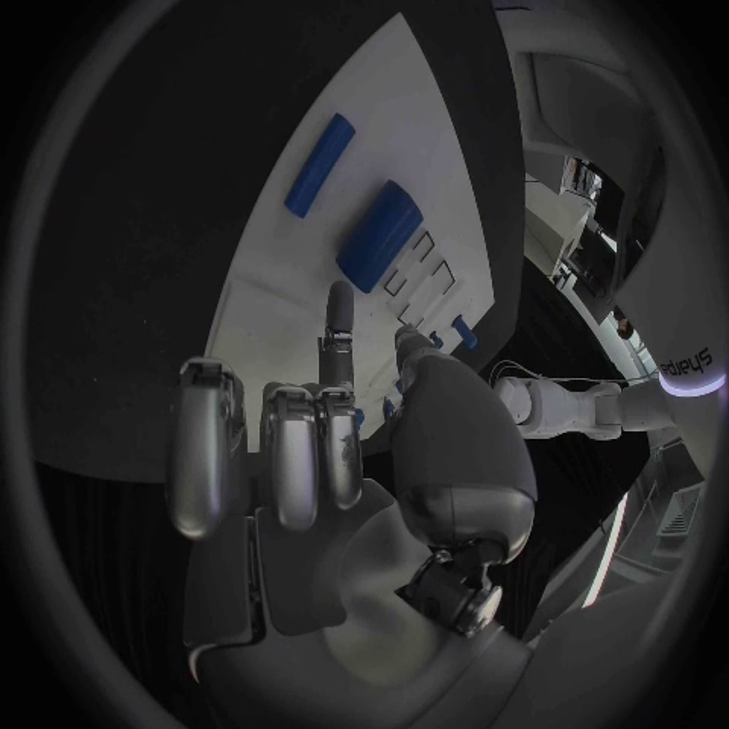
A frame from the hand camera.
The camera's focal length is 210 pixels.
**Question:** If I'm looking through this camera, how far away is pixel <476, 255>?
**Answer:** 9.0 in

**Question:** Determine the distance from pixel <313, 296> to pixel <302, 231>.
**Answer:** 1.9 in

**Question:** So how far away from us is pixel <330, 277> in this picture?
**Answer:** 6.2 in

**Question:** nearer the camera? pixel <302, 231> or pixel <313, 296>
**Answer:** Pixel <302, 231>

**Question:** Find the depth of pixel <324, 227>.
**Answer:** 5.1 in

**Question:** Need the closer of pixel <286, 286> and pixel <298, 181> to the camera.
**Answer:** Pixel <298, 181>

